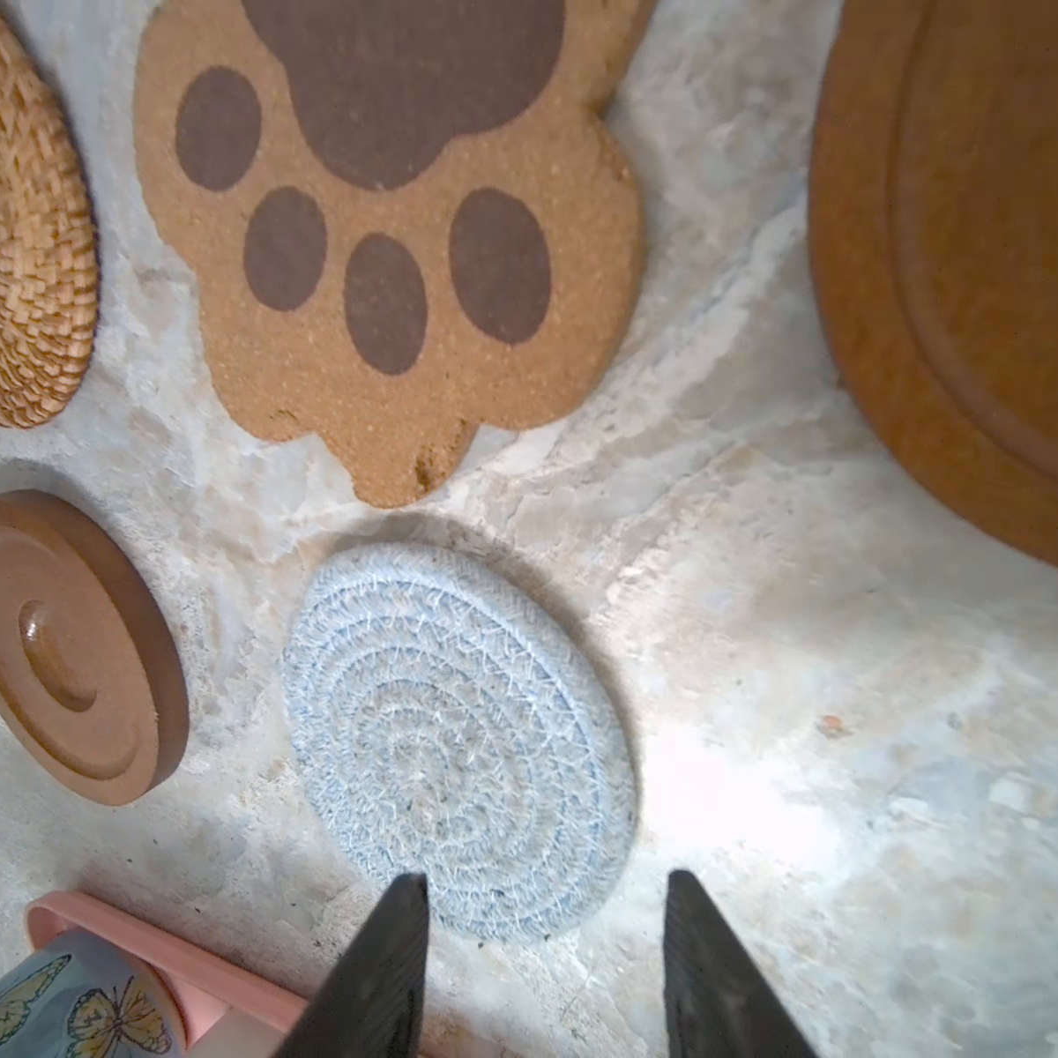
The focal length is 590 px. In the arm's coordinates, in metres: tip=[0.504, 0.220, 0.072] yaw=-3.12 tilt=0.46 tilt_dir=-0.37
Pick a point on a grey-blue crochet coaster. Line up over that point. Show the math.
Grey-blue crochet coaster: at (458, 733)
Spot straight below the gripper: (605, 760)
Offset right in the image ≈ -0.038 m
Offset up in the image ≈ -0.003 m
Image right, in the arm's axes = (cos(yaw), sin(yaw)) = (cos(-3.12), sin(-3.12)) = (-1.000, -0.022)
Image up, in the arm's axes = (-sin(yaw), cos(yaw)) = (0.022, -1.000)
Move = offset right × image right + offset up × image up = -0.038 × (-1.000, -0.022) + (-0.003) × (0.022, -1.000) = (0.038, 0.004) m
Goal = tip + move = (0.504, 0.220) + (0.038, 0.004) = (0.542, 0.224) m
Distance to move = √(0.038² + 0.004²) = 0.038 m
Lined up before the move (within 0.02 m)? 0.038 ≥ 0.02, so no
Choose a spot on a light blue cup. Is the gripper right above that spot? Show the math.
Light blue cup: at (54, 1008)
Spot straight below the gripper: (605, 760)
Offset right in the image ≈ -0.220 m
Offset up in the image ≈ -0.153 m
Image right, in the arm's axes = (cos(yaw), sin(yaw)) = (cos(-3.12), sin(-3.12)) = (-1.000, -0.022)
Image up, in the arm's axes = (-sin(yaw), cos(yaw)) = (0.022, -1.000)
Move = offset right × image right + offset up × image up = -0.220 × (-1.000, -0.022) + (-0.153) × (0.022, -1.000) = (0.217, 0.158) m
Goal = tip + move = (0.504, 0.220) + (0.217, 0.158) = (0.721, 0.378) m
Distance to move = √(0.217² + 0.158²) = 0.268 m
Lined up (within 0.02 m)? 0.268 ≥ 0.02, so no
